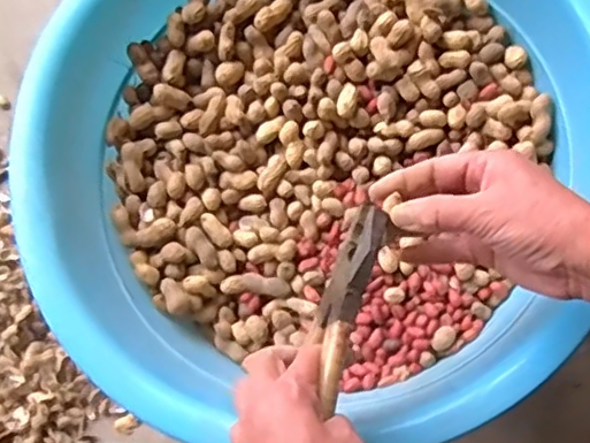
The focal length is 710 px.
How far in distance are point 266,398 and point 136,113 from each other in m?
0.325

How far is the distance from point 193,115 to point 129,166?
68mm

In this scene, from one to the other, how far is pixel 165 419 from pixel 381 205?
204 millimetres

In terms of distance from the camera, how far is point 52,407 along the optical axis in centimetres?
80.6

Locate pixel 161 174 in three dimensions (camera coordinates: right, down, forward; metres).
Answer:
(-0.109, -0.038, 0.611)

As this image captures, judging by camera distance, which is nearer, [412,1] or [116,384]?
[116,384]

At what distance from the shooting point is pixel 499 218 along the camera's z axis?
376mm

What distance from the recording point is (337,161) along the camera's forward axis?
0.605 meters

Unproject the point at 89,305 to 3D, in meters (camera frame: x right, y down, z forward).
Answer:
(-0.143, 0.060, 0.515)

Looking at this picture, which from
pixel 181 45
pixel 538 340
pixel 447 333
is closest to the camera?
pixel 538 340

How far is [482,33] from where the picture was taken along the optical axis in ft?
1.952

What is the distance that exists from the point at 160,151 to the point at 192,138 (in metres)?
0.030

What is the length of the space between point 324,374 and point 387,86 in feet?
0.955

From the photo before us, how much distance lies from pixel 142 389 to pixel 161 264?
0.133m

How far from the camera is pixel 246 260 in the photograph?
0.608m

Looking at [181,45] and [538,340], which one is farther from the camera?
[181,45]

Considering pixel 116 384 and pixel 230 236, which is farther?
pixel 230 236

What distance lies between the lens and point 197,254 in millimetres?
596

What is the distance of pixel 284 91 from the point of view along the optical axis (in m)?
0.606

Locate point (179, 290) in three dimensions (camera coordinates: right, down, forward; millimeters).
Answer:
(-92, 57, 588)

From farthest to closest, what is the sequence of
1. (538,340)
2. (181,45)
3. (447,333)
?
1. (181,45)
2. (447,333)
3. (538,340)

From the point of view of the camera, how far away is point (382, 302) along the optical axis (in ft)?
1.876

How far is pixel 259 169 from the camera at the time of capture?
0.612 m
